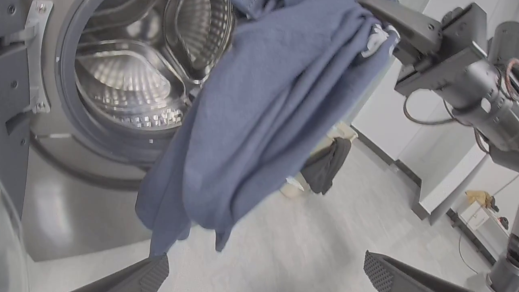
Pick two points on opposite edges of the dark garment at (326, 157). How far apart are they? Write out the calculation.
True size ≈ 21.7 cm
Endpoints: (310, 188), (337, 138)
Size in pixels = sqrt((337 - 310)^2 + (188 - 138)^2) = 57 px
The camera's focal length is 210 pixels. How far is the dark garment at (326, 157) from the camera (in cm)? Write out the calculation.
Distance = focal length * true size / size in pixels = 210 * 21.7 / 57 = 79.9 cm
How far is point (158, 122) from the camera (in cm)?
55.1
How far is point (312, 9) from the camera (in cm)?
12.7
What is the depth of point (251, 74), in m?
0.13
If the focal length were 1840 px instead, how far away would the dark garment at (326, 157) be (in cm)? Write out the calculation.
Distance = focal length * true size / size in pixels = 1840 * 21.7 / 57 = 700.5 cm
